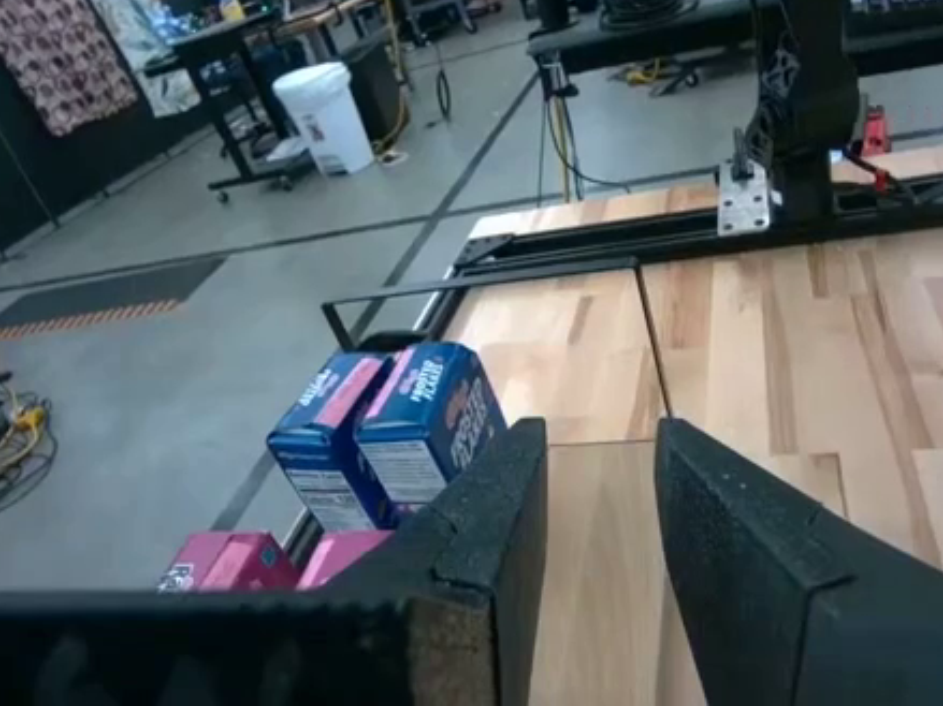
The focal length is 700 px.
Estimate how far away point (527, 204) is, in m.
3.238
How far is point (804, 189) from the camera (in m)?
0.656
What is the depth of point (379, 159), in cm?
440.6
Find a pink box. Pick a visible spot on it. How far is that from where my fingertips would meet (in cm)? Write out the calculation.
Where the fingertips would meet: pixel (603, 448), depth ≈ 11.0 cm
Pink box: pixel (224, 559), depth ≈ 28.4 cm
Ahead = object depth − fingertip depth = 28.4 − 11.0 = 17.4 cm
Right of the fingertips ≈ -13.9 cm
Down from the fingertips ≈ 7.7 cm
Total distance = √(ahead² + right² + down²) = √(17.4² + (-13.9)² + 7.7²) = 23.6 cm
